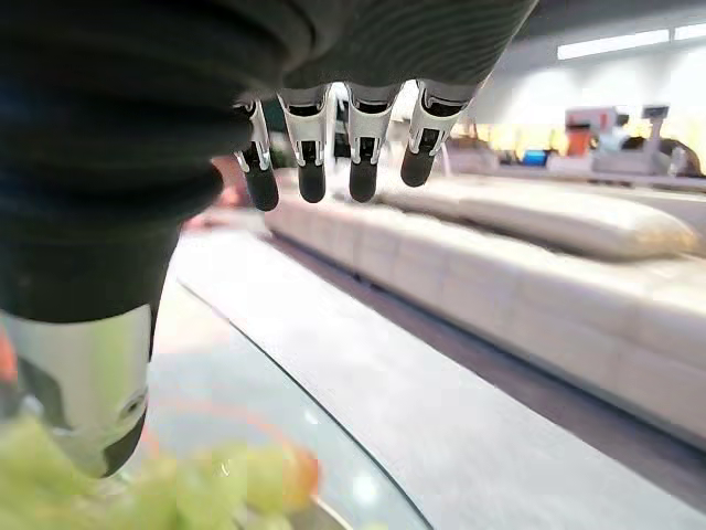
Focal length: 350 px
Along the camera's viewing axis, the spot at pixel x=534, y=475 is 9 inches out.
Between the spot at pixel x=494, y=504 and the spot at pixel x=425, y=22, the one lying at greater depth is the spot at pixel x=494, y=504.
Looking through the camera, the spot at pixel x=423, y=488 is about 8 inches away.
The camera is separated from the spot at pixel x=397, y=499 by 8 inches.
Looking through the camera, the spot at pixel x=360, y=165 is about 7 inches away.
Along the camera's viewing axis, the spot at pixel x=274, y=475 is 7 inches out.
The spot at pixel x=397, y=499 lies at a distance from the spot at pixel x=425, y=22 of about 8 inches.
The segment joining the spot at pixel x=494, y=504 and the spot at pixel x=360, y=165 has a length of 8 inches.
